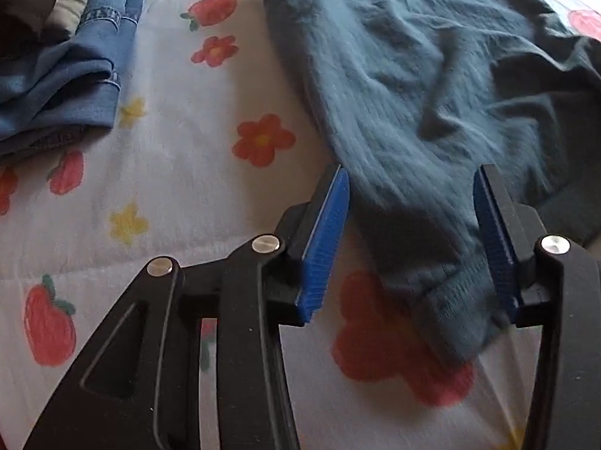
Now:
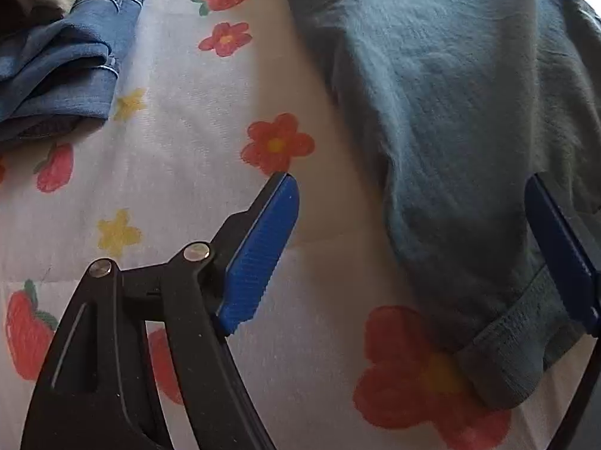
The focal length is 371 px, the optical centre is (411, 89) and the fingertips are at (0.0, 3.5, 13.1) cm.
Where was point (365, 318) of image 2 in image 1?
[341, 282]
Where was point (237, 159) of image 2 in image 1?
[230, 154]
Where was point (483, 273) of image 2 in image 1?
[428, 248]
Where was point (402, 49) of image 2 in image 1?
[369, 53]
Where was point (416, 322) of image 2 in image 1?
[382, 286]
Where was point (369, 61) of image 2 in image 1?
[338, 65]
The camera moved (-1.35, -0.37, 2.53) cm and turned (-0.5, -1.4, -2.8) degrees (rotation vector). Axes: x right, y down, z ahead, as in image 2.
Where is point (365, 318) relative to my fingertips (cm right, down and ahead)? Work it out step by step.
Same point in image 1: (341, 282)
Lens distortion: too large to triangulate
Estimated depth ≈ 11.3 cm
Right of the camera ≈ -1.6 cm
Down from the camera ≈ 8.1 cm
From the fingertips = (right, down, depth) − fingertips = (-1.6, 8.1, 11.3) − (0.0, 3.5, 13.1) = (-1.6, 4.6, -1.8) cm
Would the fingertips close on that exact spot? no
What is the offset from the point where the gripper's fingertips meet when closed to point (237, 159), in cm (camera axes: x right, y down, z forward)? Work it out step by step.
Same point in image 1: (230, 154)
Lens distortion: noticeable, but triangulation still works here
Without the rotation = (230, 154) rotated by (0.5, 1.4, 2.8) degrees = (239, 141)
Disparity in y = 141 − 159 = -18 px
Pixels from centre = 141 − 89 = 52 px
Depth = (focal length × move down − pixels from centre × move ahead) / disparity = (371 × (-0.37) − 52 × 2.53) / (-18) = (-137.27 − 131.56) / (-18) = -268.83 / (-18) = 14.9 cm
Right of the camera ≈ -7.6 cm
Down from the camera ≈ 3.1 cm
From the fingertips = (right, down, depth) − fingertips = (-7.6, 3.1, 14.9) − (0.0, 3.5, 13.1) = (-7.6, -0.4, 1.8) cm
Would the fingertips close on that exact spot? no
